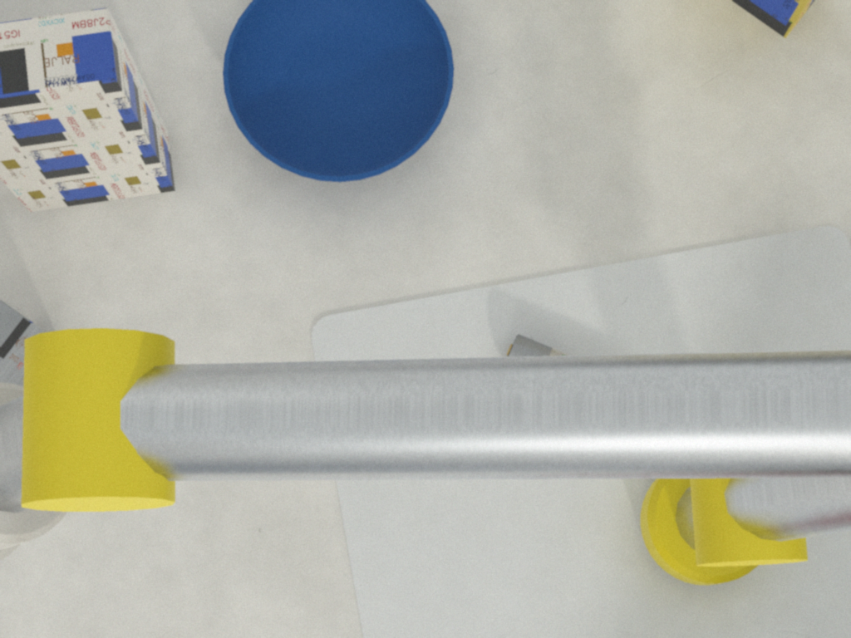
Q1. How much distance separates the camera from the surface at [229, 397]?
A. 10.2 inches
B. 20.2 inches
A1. B

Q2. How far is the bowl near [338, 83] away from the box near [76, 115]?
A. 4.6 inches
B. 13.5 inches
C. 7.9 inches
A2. C

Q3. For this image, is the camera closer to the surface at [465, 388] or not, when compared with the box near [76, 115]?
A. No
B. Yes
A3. B

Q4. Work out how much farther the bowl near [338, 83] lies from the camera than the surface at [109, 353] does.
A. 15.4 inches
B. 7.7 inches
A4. A

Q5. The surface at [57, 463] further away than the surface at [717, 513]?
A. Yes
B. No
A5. B

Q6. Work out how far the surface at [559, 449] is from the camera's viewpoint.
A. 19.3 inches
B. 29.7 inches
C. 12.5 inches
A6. A

